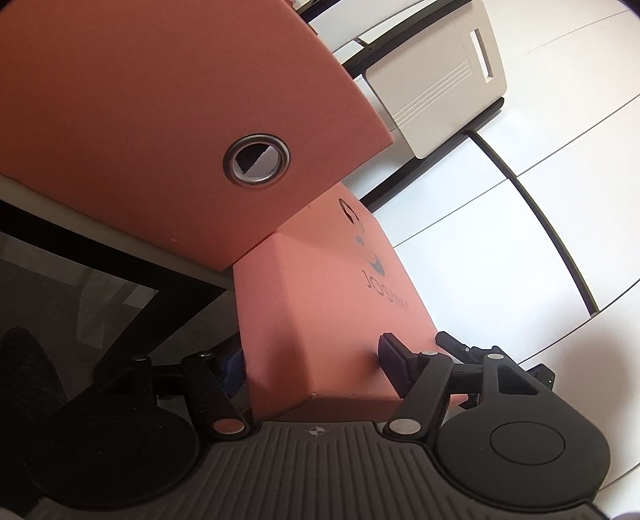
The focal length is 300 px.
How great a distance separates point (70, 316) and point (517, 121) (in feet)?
4.041

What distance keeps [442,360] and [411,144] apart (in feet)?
1.993

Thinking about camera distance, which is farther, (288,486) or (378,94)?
(378,94)

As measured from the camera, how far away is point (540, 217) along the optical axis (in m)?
0.493

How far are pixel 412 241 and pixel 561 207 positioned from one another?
1.182ft

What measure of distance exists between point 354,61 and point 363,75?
0.102 feet

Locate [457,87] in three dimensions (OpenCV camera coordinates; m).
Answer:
(0.301, -0.386, 0.504)

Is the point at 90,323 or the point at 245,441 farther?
the point at 90,323

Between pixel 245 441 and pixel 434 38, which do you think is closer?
pixel 245 441

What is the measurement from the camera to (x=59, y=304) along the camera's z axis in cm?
54.6

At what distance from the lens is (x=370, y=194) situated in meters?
0.703

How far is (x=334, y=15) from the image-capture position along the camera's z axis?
37.56 inches

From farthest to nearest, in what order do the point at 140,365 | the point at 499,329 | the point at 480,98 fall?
the point at 480,98
the point at 499,329
the point at 140,365

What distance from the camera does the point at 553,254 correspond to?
46.1 centimetres

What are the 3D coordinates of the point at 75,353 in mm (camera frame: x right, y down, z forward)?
(-580, 206, 522)

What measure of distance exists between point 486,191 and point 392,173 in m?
0.230

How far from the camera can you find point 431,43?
15.99 inches

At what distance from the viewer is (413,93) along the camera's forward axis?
1.609 ft

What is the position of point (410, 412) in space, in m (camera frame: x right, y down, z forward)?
(0.024, 0.036, 0.067)

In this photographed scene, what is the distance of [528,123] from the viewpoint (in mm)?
544

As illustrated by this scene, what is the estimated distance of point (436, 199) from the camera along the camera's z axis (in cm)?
63.8

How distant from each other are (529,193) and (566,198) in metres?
0.092

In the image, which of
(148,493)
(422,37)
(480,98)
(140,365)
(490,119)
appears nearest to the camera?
(148,493)
